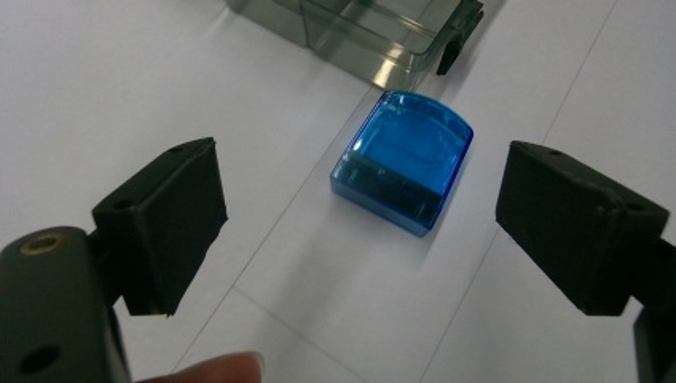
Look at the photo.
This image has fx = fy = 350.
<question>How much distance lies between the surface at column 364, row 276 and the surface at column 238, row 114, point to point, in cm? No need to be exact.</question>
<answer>Best guess: 11 centimeters.</answer>
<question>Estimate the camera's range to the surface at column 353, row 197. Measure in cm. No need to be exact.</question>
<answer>The camera is 16 centimeters from the surface at column 353, row 197.</answer>
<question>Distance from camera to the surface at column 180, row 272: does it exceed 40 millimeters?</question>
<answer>yep</answer>
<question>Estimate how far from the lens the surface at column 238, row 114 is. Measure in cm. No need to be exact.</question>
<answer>Close to 19 centimeters.</answer>
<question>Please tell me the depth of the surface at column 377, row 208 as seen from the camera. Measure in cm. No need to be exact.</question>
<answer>About 16 centimeters from the camera.</answer>
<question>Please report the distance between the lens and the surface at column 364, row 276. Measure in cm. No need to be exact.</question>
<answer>Its depth is about 16 centimeters.</answer>
